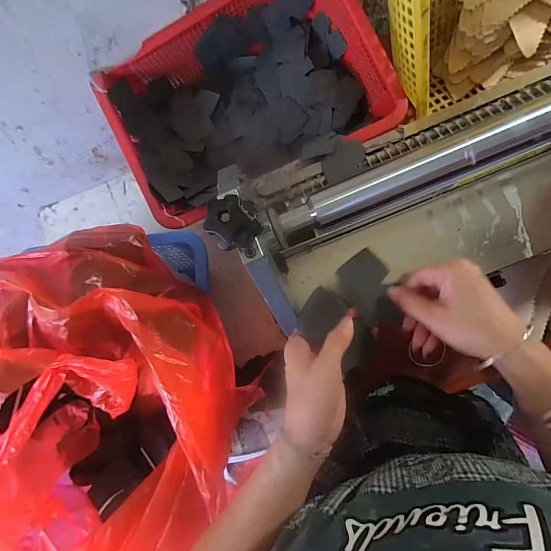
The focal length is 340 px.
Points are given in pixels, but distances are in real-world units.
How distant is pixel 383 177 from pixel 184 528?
1.394 ft

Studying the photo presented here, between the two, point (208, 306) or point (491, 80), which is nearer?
point (208, 306)

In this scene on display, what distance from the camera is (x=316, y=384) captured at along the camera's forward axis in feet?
0.96

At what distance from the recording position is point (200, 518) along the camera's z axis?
0.38m

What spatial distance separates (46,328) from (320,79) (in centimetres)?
49.1

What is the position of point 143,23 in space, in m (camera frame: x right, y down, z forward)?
(-0.190, -0.368, 0.489)

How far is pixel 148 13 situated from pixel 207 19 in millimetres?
82

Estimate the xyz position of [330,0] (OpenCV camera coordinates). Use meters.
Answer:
(0.084, -0.413, 0.488)

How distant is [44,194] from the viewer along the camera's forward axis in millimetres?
764

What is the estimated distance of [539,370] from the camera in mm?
255

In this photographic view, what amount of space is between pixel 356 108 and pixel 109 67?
388 mm

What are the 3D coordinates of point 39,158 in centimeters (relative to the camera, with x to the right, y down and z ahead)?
(-43.5, -22.1, 65.1)

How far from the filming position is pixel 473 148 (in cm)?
32.6

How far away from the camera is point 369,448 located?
370 mm

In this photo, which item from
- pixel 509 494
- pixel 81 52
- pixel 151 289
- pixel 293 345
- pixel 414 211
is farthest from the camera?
pixel 81 52

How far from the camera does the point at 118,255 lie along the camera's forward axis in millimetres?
434

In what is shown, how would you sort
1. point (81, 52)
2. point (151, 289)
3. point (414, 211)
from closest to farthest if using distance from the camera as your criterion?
point (414, 211) → point (151, 289) → point (81, 52)

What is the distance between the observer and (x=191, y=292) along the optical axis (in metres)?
0.46

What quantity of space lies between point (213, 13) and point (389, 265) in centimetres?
45.5

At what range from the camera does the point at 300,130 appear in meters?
0.52

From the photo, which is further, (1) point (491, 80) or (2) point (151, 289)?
(1) point (491, 80)

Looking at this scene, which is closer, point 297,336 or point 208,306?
point 297,336

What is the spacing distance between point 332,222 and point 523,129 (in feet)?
0.70
